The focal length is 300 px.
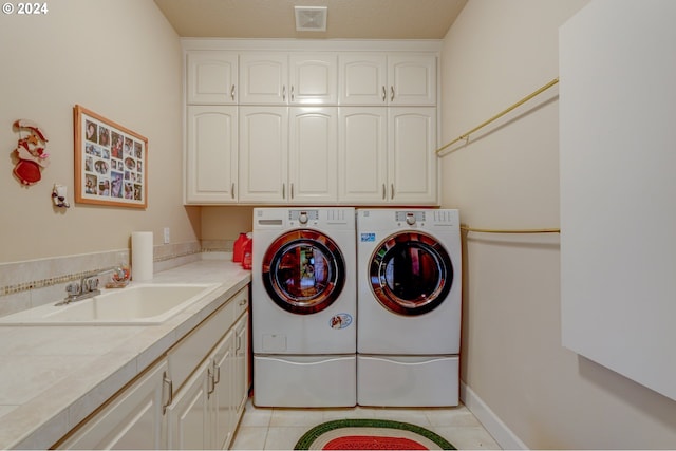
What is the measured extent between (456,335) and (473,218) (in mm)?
789

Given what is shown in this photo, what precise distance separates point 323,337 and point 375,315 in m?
0.37

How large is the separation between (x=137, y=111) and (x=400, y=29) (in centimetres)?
199

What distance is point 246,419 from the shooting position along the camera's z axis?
6.23ft

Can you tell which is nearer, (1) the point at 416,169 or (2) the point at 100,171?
(2) the point at 100,171

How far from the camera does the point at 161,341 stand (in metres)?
0.86

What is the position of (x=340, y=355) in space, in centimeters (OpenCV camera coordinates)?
(2, 87, 202)

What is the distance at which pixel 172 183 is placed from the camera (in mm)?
2340

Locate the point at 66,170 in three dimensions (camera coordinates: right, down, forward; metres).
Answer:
(-1.21, -0.25, 1.35)

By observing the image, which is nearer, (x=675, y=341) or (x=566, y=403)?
(x=675, y=341)

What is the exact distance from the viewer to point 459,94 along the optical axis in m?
2.20

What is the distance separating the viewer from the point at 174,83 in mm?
2346

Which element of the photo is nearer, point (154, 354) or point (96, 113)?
point (154, 354)

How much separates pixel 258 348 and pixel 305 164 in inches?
56.8

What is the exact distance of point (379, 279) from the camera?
2.00 metres

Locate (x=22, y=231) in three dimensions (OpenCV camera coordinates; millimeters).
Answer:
(-1203, 24, 1150)

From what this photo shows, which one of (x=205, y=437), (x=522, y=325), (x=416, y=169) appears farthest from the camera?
(x=416, y=169)

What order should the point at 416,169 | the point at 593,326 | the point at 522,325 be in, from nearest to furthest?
1. the point at 593,326
2. the point at 522,325
3. the point at 416,169

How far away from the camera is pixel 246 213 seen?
2859 millimetres

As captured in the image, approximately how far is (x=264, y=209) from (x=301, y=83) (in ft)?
3.92

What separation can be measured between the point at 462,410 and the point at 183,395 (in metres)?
1.80

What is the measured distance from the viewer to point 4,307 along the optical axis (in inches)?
41.9

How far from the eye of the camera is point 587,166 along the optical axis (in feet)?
3.44
